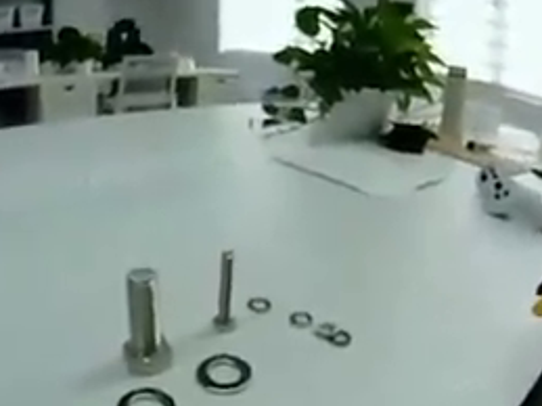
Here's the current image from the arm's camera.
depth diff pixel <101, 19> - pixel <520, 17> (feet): 9.4
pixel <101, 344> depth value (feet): 0.9
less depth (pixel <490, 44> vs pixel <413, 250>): pixel <413, 250>
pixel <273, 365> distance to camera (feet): 0.9
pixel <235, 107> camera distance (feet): 4.6
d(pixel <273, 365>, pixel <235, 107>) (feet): 3.9
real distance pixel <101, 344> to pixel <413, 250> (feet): 1.1
